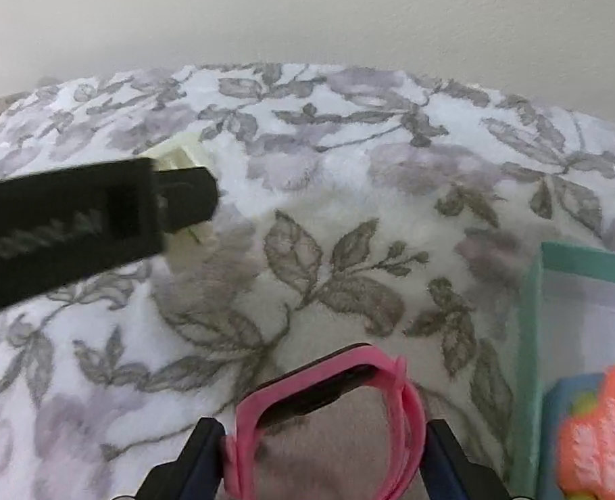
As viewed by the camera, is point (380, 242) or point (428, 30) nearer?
point (380, 242)

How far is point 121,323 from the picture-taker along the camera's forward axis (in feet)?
0.58

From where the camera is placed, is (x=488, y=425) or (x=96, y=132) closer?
(x=488, y=425)

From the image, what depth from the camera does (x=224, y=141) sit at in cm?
25.8

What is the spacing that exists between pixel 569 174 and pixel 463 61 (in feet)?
0.46

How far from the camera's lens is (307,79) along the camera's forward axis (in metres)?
0.30

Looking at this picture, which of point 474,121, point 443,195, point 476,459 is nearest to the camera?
point 476,459

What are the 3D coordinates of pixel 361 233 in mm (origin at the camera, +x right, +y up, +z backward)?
(25, 8, -191)

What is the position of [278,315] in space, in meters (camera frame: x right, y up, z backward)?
(-0.012, -0.027, -0.169)

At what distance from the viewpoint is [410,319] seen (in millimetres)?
160

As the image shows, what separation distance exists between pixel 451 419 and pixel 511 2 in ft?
0.95

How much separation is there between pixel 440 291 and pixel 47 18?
56.2 cm

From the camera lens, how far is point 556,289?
0.486 feet

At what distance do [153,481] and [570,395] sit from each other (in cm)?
12.5

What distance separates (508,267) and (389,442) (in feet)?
0.30

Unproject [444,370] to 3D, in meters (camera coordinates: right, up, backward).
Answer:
(0.051, -0.044, -0.144)

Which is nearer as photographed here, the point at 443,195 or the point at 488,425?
the point at 488,425

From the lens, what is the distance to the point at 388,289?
0.557 ft

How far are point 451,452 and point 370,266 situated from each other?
0.10 meters

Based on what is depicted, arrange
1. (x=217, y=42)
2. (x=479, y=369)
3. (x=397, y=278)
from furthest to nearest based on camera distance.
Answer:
(x=217, y=42), (x=397, y=278), (x=479, y=369)

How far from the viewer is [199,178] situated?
0.433ft

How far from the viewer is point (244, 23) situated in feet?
1.12

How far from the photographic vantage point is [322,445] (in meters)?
0.13
